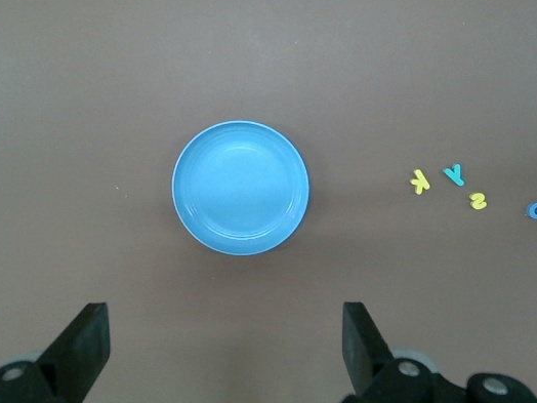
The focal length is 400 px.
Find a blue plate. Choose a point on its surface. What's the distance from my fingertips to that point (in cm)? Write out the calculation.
Where the fingertips would meet: at (227, 311), depth ≈ 16.4 cm
Blue plate: at (240, 187), depth ≈ 59.2 cm
Forward = object depth - fingertip depth = 59.2 - 16.4 = 42.8 cm
Right of the fingertips ≈ -0.7 cm
Down from the fingertips ≈ -2.4 cm
Distance = sqrt(forward^2 + right^2 + down^2) = sqrt(42.8^2 + (-0.7)^2 + (-2.4)^2) = 42.9 cm
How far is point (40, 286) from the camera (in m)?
0.631
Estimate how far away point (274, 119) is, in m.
0.583
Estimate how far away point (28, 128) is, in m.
0.600
